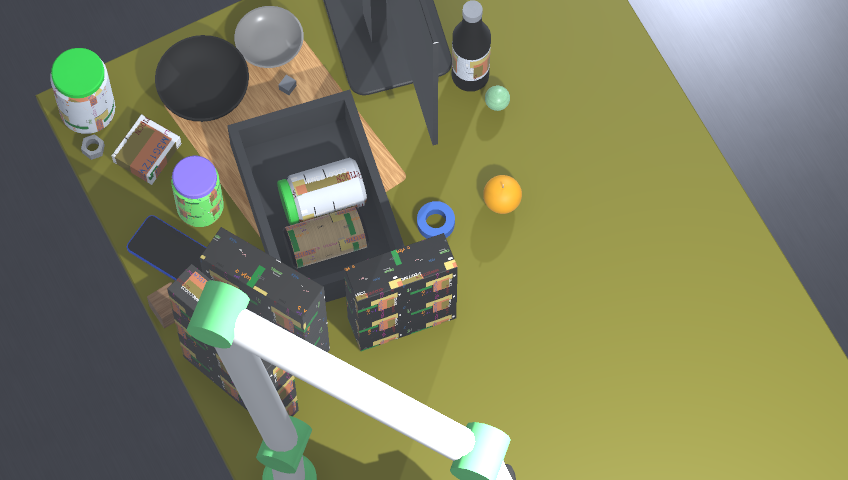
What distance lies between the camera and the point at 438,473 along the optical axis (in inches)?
166.26

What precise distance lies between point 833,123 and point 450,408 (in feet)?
4.262

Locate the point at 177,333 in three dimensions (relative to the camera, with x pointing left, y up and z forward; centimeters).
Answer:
(37.8, -14.3, 430.8)

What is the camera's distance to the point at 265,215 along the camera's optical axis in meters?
4.299

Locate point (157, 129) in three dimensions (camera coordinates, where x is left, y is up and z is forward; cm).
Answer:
(41.8, 17.3, 440.5)

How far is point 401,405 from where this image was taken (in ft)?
11.964

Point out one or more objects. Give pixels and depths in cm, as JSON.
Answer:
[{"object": "box", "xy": [401, 292], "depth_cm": 412.7}]

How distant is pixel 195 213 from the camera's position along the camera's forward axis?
14.161ft

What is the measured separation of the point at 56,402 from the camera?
5028mm

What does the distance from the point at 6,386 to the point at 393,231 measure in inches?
41.92

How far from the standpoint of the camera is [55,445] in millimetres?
4998

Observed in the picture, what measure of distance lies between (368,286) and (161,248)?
0.413m

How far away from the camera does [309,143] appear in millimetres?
4423

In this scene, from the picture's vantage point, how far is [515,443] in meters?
4.241

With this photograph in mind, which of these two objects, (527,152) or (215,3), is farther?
(215,3)

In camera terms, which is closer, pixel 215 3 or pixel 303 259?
pixel 303 259

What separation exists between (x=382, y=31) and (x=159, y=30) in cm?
95.9

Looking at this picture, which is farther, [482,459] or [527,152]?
[527,152]
